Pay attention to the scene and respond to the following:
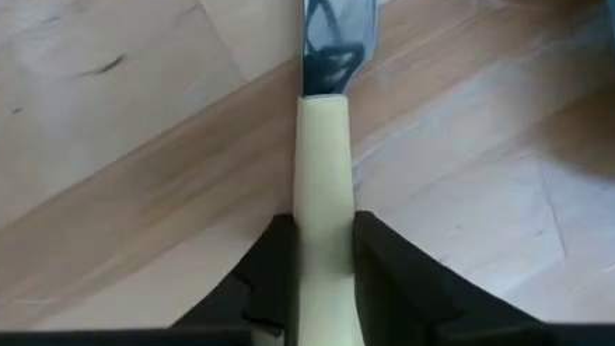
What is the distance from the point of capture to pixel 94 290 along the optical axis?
9.6 centimetres

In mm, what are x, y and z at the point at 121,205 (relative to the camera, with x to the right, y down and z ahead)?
(-38, 6, 89)

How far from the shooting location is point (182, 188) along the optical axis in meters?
0.090

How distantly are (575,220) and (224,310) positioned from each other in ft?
0.296

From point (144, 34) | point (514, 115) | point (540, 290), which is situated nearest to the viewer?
point (144, 34)

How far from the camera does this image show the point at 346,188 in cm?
9.5

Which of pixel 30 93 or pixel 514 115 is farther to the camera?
pixel 514 115

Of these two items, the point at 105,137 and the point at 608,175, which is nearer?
the point at 105,137

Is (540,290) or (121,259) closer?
(121,259)

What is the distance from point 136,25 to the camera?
7.7 cm

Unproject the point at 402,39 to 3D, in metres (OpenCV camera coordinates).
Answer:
(0.018, -0.026, 0.087)

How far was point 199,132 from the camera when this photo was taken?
8.7 centimetres

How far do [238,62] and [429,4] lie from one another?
3.7 cm

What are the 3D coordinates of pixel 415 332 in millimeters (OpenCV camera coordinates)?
(15, 23, 67)

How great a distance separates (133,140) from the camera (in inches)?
3.33

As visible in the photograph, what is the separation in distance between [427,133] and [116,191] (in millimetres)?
64

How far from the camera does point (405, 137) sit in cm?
9.5

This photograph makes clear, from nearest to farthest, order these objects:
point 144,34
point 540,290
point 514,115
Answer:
point 144,34, point 514,115, point 540,290

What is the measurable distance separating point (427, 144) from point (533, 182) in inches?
1.12

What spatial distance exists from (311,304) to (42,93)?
7.0 cm

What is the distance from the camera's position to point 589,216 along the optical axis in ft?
0.371

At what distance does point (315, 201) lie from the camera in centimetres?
9.5

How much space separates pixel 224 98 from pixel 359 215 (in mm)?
40
